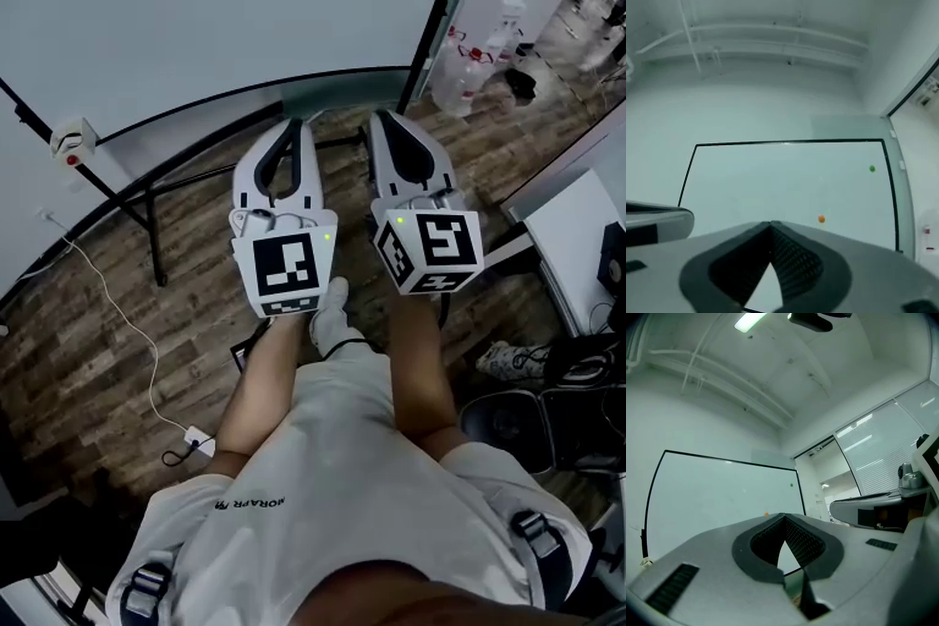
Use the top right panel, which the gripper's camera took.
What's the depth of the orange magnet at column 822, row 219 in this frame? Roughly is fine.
It's roughly 0.6 m from the lens.
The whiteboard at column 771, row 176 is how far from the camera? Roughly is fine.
The whiteboard at column 771, row 176 sits about 0.7 m away.
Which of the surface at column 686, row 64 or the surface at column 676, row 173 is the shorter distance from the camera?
It's the surface at column 676, row 173.
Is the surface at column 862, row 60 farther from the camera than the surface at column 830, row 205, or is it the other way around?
The surface at column 862, row 60 is farther.
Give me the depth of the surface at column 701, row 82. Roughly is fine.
Somewhere near 1.7 m.
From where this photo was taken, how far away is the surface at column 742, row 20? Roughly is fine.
Roughly 1.5 m from the viewpoint.
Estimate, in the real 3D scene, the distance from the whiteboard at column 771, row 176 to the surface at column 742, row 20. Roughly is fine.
The distance is about 2.2 m.
